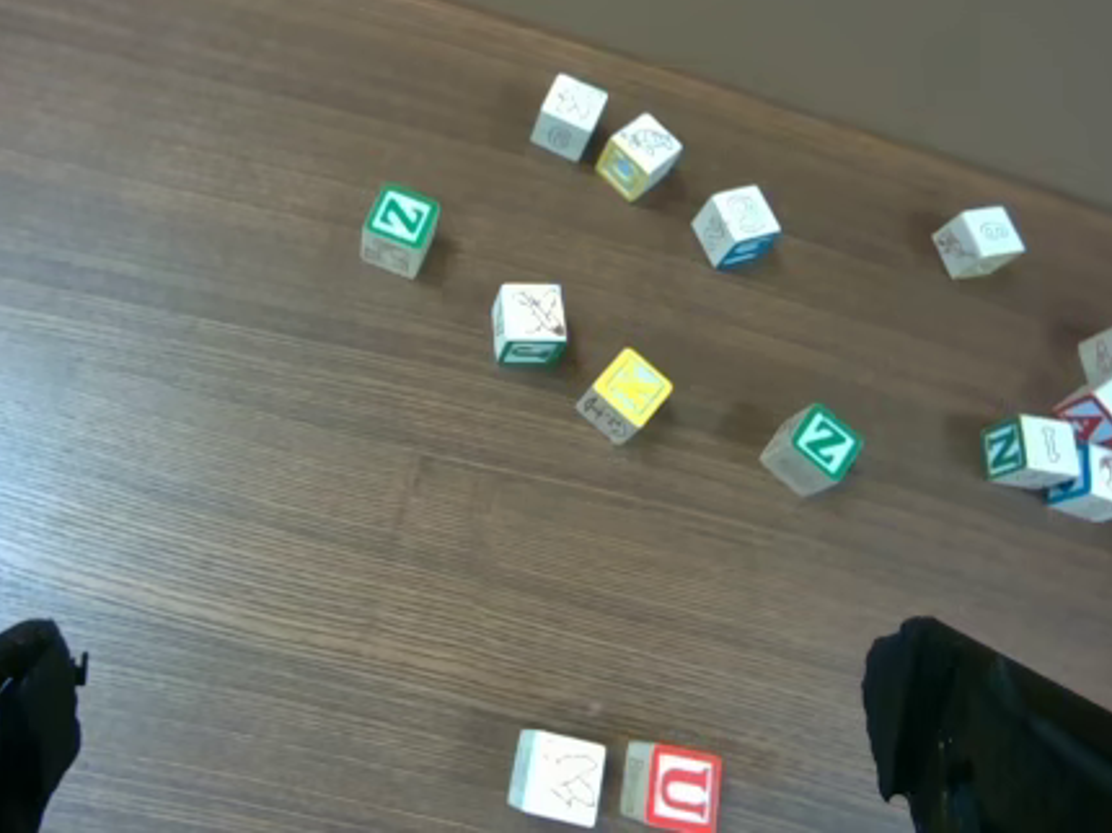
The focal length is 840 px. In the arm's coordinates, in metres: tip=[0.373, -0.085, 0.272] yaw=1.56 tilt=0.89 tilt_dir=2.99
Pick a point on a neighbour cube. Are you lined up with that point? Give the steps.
Neighbour cube: pixel (733, 226)
Spot straight below the gripper: (362, 720)
Error right in the picture: about 0.178 m
Error up in the picture: about 0.244 m
Picture right, in the arm's axes = (cos(yaw), sin(yaw)) = (cos(1.56), sin(1.56)) = (0.011, 1.000)
Picture up, in the arm's axes = (-sin(yaw), cos(yaw)) = (-1.000, 0.011)
Move = error right * picture right + error up * picture up = 0.178 * (0.011, 1.000) + 0.244 * (-1.000, 0.011) = (-0.242, 0.181) m
Goal = tip + move = (0.373, -0.085) + (-0.242, 0.181) = (0.131, 0.096) m
Length of the move = sqrt((-0.242)^2 + 0.181^2) = 0.302 m
Lined up (within 0.02 m)? 0.302 >= 0.02, so no
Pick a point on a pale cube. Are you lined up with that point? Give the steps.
Pale cube: pixel (572, 107)
Spot straight below the gripper: (362, 720)
Error right in the picture: about 0.093 m
Error up in the picture: about 0.309 m
Picture right, in the arm's axes = (cos(yaw), sin(yaw)) = (cos(1.56), sin(1.56)) = (0.011, 1.000)
Picture up, in the arm's axes = (-sin(yaw), cos(yaw)) = (-1.000, 0.011)
Move = error right * picture right + error up * picture up = 0.093 * (0.011, 1.000) + 0.309 * (-1.000, 0.011) = (-0.308, 0.096) m
Goal = tip + move = (0.373, -0.085) + (-0.308, 0.096) = (0.065, 0.011) m
Length of the move = sqrt((-0.308)^2 + 0.096^2) = 0.323 m
Lined up (within 0.02 m)? 0.323 >= 0.02, so no
